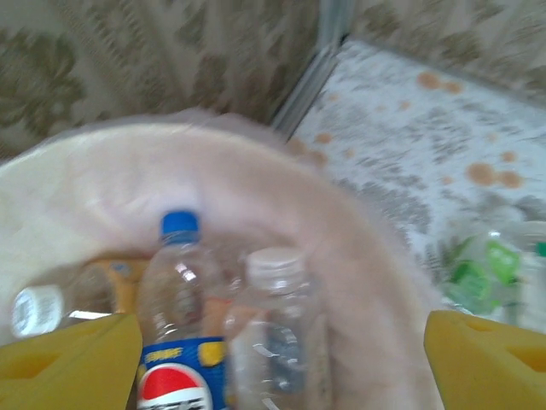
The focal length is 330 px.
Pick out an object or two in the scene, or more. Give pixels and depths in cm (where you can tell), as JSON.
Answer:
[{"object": "blue-capped Pepsi bottle", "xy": [173, 320], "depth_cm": 21.3}, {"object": "clear white-capped bottle", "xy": [275, 336]}]

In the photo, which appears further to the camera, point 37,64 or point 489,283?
point 489,283

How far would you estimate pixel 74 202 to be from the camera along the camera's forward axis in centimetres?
20.9

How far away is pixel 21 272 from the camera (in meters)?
0.21

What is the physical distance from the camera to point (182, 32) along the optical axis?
29.4cm

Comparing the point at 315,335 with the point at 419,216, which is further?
the point at 419,216

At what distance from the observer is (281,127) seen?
1.788 ft

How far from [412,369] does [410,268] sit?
0.05m

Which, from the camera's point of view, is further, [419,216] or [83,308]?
[419,216]

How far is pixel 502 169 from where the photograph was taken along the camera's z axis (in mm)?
486

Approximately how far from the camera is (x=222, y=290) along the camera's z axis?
0.24 metres

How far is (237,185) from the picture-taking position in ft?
0.72

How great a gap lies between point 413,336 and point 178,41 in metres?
0.29

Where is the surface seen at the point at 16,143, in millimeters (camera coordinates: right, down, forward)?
(-164, -39, 208)

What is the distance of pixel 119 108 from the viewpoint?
270 mm

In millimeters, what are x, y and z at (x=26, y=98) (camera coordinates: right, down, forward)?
(-153, -65, 201)

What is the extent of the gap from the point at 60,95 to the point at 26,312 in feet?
0.47

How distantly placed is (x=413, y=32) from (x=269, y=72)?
0.900ft
